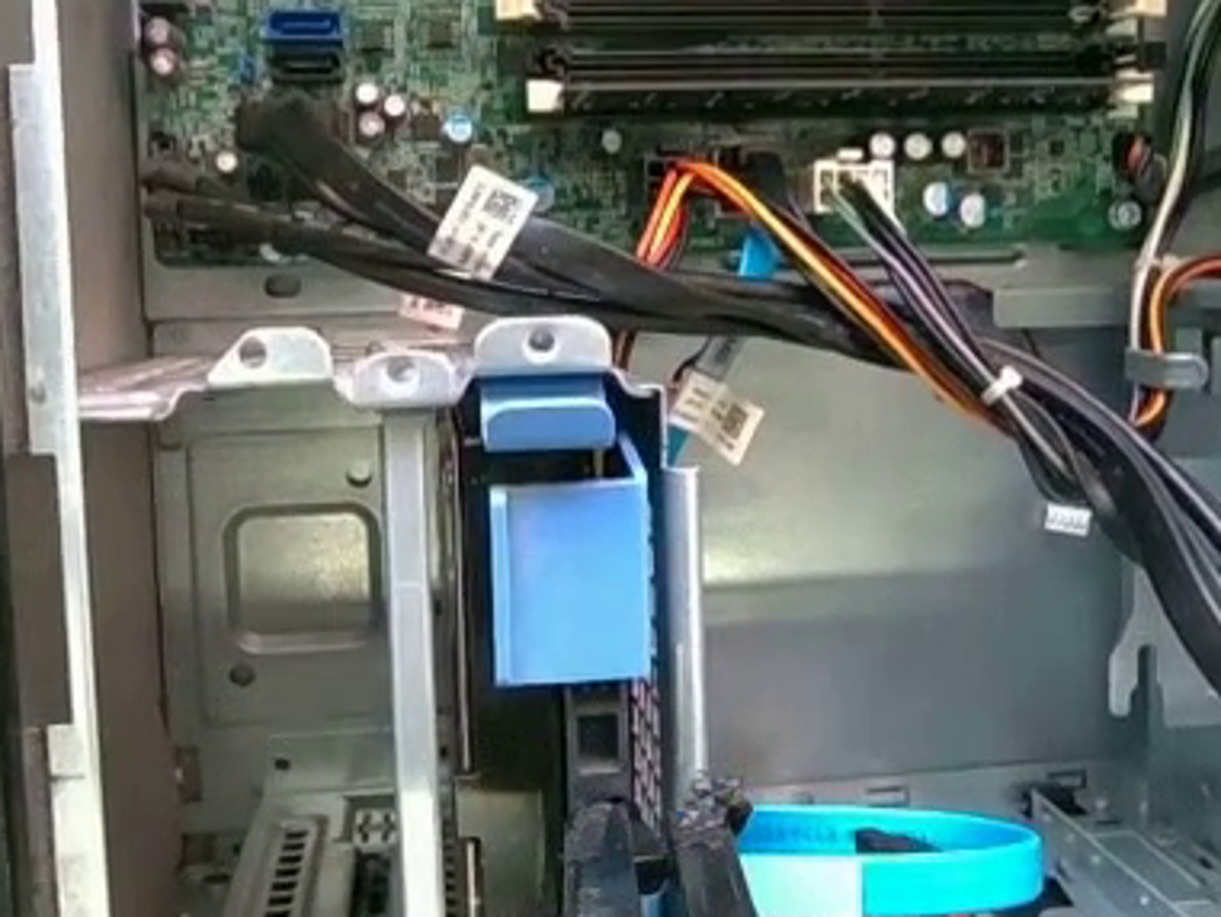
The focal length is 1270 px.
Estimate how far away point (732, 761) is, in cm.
33.4
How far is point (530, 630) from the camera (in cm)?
16.5
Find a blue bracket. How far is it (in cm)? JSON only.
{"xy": [568, 543], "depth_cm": 16.5}
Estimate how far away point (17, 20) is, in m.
0.14
